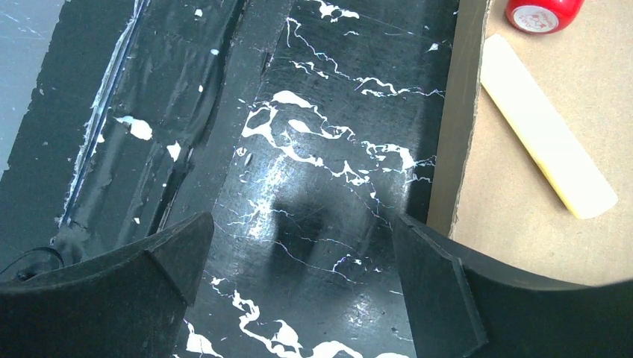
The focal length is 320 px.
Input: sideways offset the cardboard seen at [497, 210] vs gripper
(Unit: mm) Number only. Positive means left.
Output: -121
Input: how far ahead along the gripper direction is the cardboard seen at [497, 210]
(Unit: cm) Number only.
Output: 3.1
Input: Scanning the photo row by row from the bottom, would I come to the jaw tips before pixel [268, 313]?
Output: no
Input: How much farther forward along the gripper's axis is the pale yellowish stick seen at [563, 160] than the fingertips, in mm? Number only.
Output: 44
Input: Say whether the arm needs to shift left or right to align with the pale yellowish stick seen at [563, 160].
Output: right
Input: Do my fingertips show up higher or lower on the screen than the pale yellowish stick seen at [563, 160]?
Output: lower
